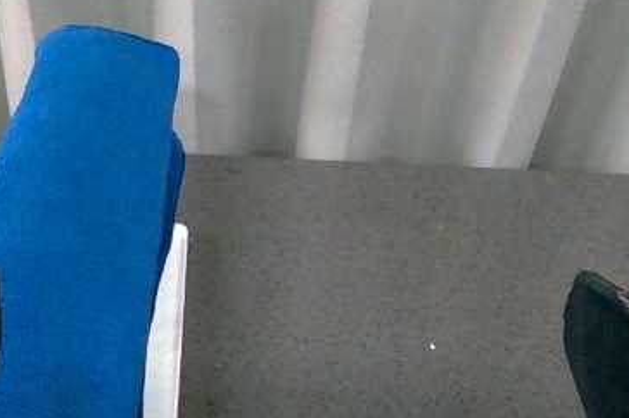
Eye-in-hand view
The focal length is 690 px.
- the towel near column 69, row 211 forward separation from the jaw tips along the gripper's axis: 0.197 meters
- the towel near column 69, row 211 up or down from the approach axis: down
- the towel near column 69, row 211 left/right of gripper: left
